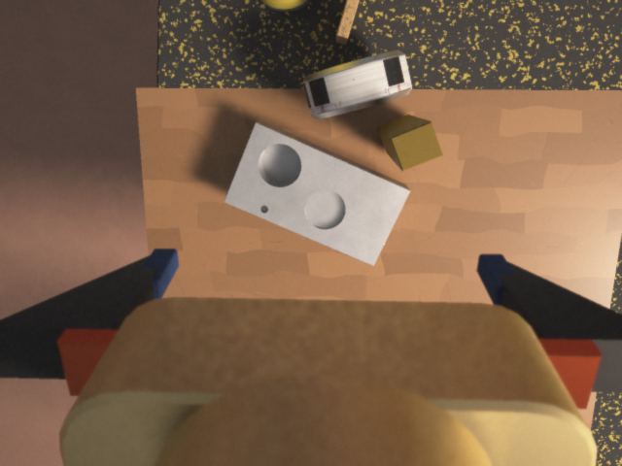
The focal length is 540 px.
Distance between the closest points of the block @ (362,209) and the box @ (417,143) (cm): 1.9 cm
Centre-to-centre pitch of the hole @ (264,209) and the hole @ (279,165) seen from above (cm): 4.1 cm
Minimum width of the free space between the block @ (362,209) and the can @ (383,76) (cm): 2.4 cm
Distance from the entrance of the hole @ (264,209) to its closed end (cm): 0.6 cm
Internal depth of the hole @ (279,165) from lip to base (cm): 2.4 cm
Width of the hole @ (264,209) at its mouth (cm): 0.7 cm
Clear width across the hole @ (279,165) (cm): 3.8 cm
